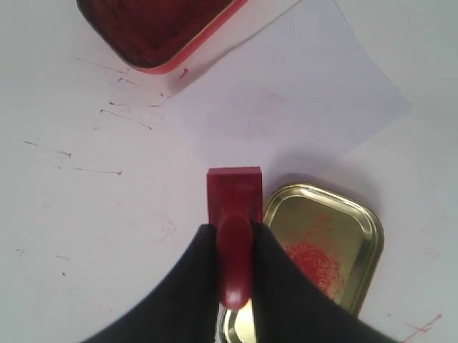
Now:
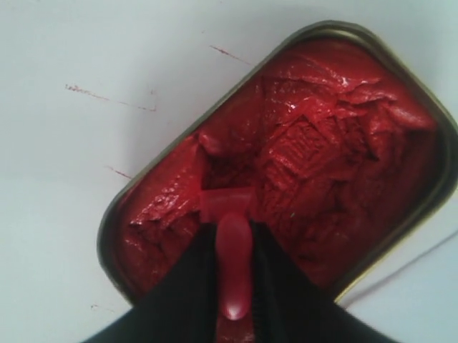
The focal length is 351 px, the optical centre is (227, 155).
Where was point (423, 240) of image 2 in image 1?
[257, 29]
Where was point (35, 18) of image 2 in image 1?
out of view
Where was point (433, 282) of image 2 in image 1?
[263, 54]
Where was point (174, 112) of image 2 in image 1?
out of view
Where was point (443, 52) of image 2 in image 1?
out of view
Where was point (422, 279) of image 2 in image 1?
[257, 53]
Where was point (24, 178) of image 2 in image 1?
out of view
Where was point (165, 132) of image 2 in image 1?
out of view
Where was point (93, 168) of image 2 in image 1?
out of view
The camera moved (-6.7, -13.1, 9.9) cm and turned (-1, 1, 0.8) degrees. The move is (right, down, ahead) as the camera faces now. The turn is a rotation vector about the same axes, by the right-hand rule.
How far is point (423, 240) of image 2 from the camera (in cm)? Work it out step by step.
In image 1: (257, 29)
Lens distortion: small
Without the rotation = (257, 29) rotated by (1, -1, -0.8) degrees = (249, 22)
Disparity in y = 22 - 240 = -218 px
Pixels from centre = 22 - 155 = -133 px
Depth = (focal length · move down - pixels from centre · move ahead) / disparity = (351 · (-13.1) - (-133) · 9.9) / (-218) = (-4598.1 - (-1316.7)) / (-218) = -3281.4 / (-218) = 15.1 cm
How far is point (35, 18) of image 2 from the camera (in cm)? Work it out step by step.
In image 1: out of view, so can't triangulate
Depth ≈ 15.8 cm
